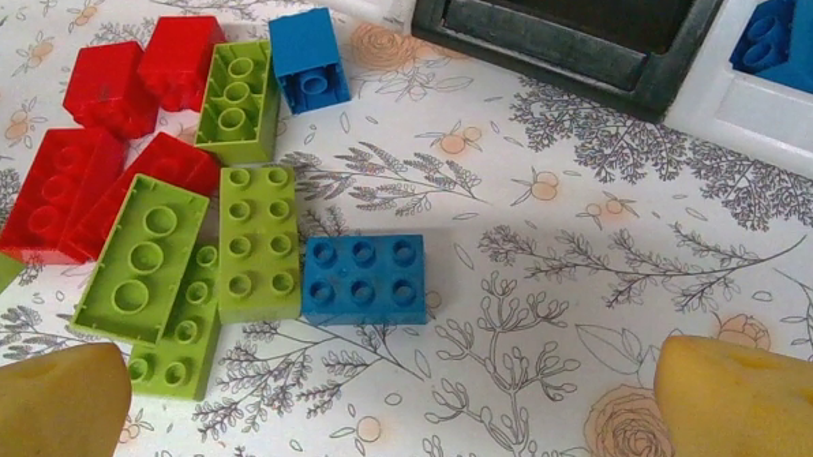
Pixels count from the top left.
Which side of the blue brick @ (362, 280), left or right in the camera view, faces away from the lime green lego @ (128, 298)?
right
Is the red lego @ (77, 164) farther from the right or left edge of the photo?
right
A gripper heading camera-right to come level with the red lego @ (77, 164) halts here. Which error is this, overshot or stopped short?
overshot
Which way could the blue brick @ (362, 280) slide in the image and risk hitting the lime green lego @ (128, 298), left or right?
left
